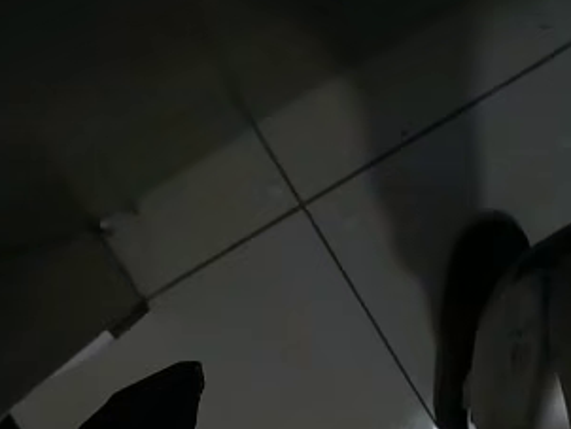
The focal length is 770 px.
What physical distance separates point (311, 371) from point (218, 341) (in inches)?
3.16

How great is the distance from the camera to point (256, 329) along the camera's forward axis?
0.633 metres

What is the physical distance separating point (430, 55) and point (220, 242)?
0.220 meters

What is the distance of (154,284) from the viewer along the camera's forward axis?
2.090 feet

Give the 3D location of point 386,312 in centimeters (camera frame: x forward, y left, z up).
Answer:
(62.2, -8.3, -8.0)

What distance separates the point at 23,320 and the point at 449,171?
329mm

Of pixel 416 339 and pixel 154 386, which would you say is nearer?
pixel 154 386

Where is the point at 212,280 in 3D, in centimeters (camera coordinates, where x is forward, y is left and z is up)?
(63.2, 5.8, -5.4)

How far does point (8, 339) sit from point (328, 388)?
0.917ft

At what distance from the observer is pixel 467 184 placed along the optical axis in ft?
1.986

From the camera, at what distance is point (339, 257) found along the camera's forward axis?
621 millimetres

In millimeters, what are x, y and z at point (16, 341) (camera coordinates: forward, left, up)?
(446, 150, -72)

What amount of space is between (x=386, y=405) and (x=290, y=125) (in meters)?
0.242

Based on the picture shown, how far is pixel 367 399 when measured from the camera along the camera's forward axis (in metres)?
0.631

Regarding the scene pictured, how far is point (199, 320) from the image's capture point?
636 mm

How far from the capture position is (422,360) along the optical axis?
624mm

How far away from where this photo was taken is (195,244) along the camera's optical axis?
63.0cm

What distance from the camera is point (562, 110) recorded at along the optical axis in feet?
1.951

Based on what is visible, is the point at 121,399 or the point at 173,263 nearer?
the point at 121,399

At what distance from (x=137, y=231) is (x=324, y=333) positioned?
0.559ft
